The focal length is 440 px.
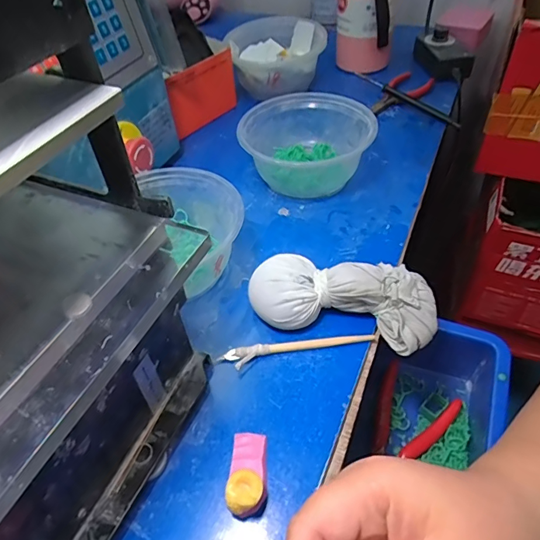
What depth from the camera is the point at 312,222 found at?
0.428 meters

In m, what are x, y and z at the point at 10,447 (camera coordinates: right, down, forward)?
(-0.081, 0.055, 0.138)

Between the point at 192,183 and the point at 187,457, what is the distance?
232 millimetres

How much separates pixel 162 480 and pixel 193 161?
13.94 inches

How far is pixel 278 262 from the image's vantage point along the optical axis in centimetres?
34.9

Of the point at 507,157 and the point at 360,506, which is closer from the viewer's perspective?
the point at 360,506

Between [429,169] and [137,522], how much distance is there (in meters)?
0.414

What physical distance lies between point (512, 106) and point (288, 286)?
1.300 ft

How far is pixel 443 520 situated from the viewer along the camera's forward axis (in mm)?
167

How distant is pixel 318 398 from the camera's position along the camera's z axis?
1.004 ft

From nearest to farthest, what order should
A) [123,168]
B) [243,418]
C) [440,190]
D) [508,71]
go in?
[123,168]
[243,418]
[508,71]
[440,190]

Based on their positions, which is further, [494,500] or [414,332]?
[414,332]

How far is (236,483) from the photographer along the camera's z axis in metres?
0.257

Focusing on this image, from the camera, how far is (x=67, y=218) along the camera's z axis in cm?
21.9

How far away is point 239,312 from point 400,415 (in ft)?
0.653

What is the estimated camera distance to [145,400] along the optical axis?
273 mm

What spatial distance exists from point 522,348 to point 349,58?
20.10 inches

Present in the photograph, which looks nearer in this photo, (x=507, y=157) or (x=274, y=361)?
(x=274, y=361)

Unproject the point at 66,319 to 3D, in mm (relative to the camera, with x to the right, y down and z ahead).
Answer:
(-80, 20, 174)

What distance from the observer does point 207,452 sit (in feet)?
0.938

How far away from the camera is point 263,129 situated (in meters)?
0.484

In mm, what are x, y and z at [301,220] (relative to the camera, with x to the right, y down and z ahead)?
(31, -48, 431)

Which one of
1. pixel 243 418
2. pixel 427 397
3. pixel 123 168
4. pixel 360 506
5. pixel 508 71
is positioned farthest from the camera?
pixel 508 71
